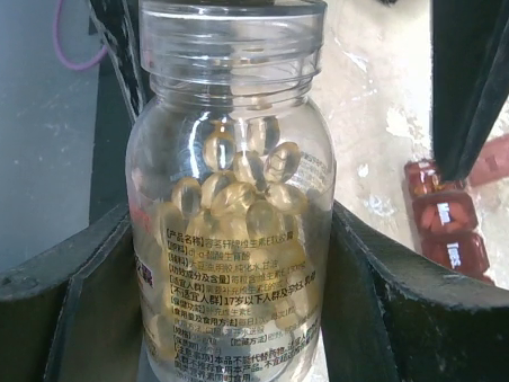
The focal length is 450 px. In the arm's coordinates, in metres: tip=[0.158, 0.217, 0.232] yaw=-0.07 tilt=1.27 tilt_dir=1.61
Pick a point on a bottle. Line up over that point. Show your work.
Bottle: pixel (232, 167)
Going straight down, the gripper lands at: (233, 199)
Error right in the image ≈ 0.019 m
Error up in the image ≈ -0.008 m, ignoring height (the point only appears above the landing spot because of the viewpoint)
Image right, in the arm's axes = (cos(yaw), sin(yaw)) = (cos(-0.07), sin(-0.07)) = (0.998, -0.070)
Image up, in the arm's axes = (-sin(yaw), cos(yaw)) = (0.070, 0.998)
Move = error right × image right + error up × image up = 0.019 × (0.998, -0.070) + (-0.008) × (0.070, 0.998) = (0.018, -0.009) m
Target = tip + move = (0.158, 0.217) + (0.018, -0.009) = (0.176, 0.208) m
Length of the move = √(0.018² + (-0.009)²) = 0.02012 m
Lined up already (within 0.02 m)? 0.02012 ≥ 0.02, so no
